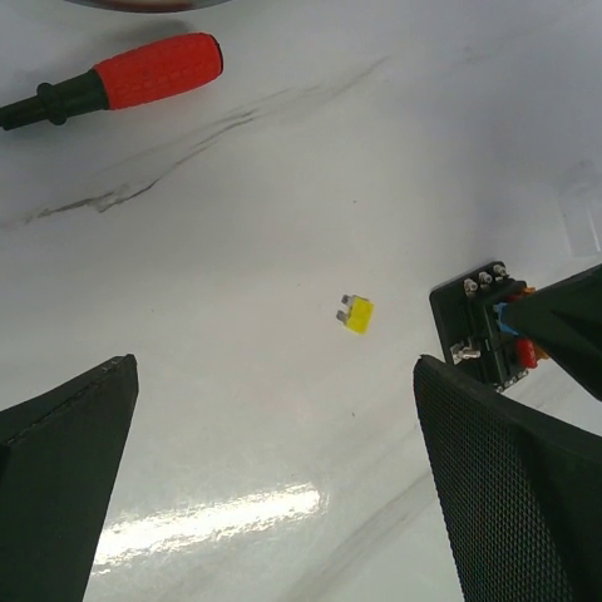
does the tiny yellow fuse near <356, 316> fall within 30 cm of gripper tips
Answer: yes
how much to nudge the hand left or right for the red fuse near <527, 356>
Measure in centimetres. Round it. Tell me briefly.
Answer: From here, 17 cm to the right.
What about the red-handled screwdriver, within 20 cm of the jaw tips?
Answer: yes
